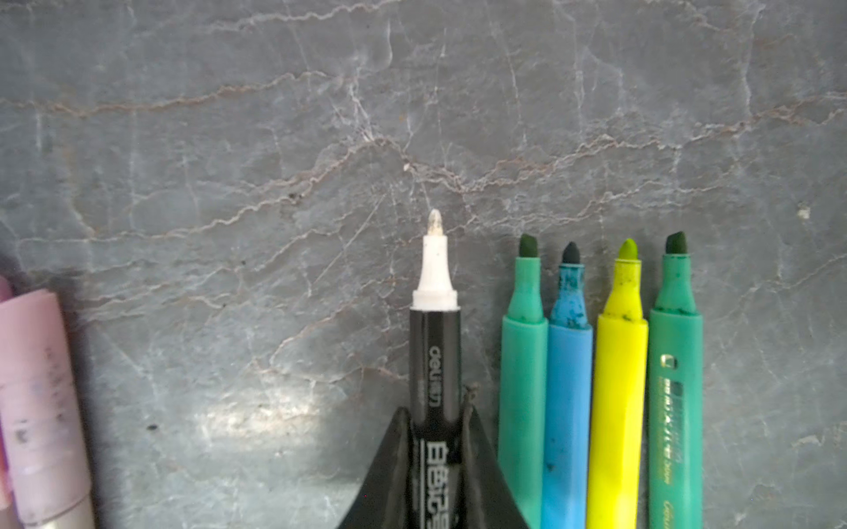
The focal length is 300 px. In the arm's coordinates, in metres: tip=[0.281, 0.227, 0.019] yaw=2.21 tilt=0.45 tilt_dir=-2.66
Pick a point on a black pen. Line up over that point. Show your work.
Black pen: pixel (435, 357)
Where the gripper would land: (431, 425)
Error right in the image ≈ 0.001 m
Error up in the image ≈ 0.024 m
Image right, in the arm's axes = (cos(yaw), sin(yaw)) = (cos(2.21), sin(2.21)) = (-0.597, 0.803)
Image up, in the arm's axes = (-sin(yaw), cos(yaw)) = (-0.803, -0.597)
Move = error right · image right + error up · image up = 0.001 · (-0.597, 0.803) + 0.024 · (-0.803, -0.597) = (-0.020, -0.014) m
Target = tip + move = (0.281, 0.227) + (-0.020, -0.014) = (0.261, 0.213) m
Distance to move = √((-0.020)² + (-0.014)²) = 0.024 m
Lined up before moving (within 0.02 m)? 0.024 ≥ 0.02, so no
